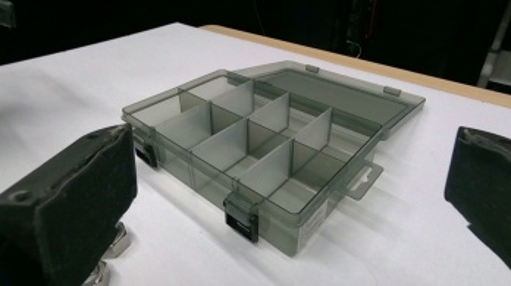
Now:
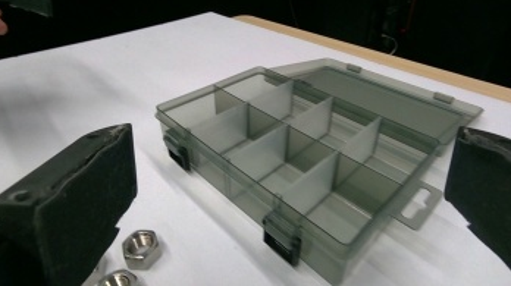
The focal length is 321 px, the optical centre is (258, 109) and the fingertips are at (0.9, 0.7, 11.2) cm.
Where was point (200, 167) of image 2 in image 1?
[166, 164]
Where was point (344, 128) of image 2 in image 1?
[302, 122]
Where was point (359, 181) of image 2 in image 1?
[311, 164]
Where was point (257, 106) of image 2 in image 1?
[219, 104]
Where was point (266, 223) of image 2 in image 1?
[226, 205]
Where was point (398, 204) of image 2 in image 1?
[344, 180]
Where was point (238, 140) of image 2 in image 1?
[203, 136]
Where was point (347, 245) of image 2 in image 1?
[295, 214]
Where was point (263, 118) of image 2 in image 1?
[225, 115]
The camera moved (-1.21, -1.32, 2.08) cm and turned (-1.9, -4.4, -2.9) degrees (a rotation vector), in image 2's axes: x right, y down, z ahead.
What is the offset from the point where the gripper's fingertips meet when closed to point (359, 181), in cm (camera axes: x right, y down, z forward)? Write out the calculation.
Match in image 1: (311, 164)
Lens distortion: small
With the camera's turn undone = (311, 164) rotated by (1.9, 4.4, 2.9) degrees = (334, 157)
Shift in x = 334 - 359 = -25 px
Pixels from centre = 334 - 258 = 76 px
Depth = (focal length · move right - pixels from centre · move ahead) / shift = (321 · (-1.21) - 76 · 2.08) / (-25) = (-388.41 - 158.08) / (-25) = -546.49 / (-25) = 21.9 cm
Right of the camera = (x - centre x) · depth / focal length = (359 - 258) · 21.9 / 321 = 6.9 cm
Down from the camera = (y - centre y) · depth / focal length = (181 - 109) · 21.9 / 321 = 4.9 cm
From the fingertips = (right, down, depth) - fingertips = (6.9, 4.9, 21.9) - (0.9, 0.7, 11.2) = (6.0, 4.2, 10.7) cm
If I closed now, would that point be between the fingertips? no
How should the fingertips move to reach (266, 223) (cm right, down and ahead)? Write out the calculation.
Match in image 1: (226, 205)
Lens distortion: small
With the camera's turn undone = (226, 205) rotated by (1.9, 4.4, 2.9) degrees = (246, 192)
Shift in y = 192 - 223 = -31 px
Pixels from centre = 192 - 109 = 83 px
Depth = (focal length · move down - pixels from centre · move ahead) / shift = (321 · (-1.32) - 83 · 2.08) / (-31) = (-423.72 - 172.64) / (-31) = -596.36 / (-31) = 19.2 cm
Right of the camera = (x - centre x) · depth / focal length = (266 - 258) · 19.2 / 321 = 0.5 cm
Down from the camera = (y - centre y) · depth / focal length = (223 - 109) · 19.2 / 321 = 6.8 cm
From the fingertips = (right, down, depth) - fingertips = (0.5, 6.8, 19.2) - (0.9, 0.7, 11.2) = (-0.4, 6.1, 8.0) cm
If I closed now, would that point be between the fingertips? no
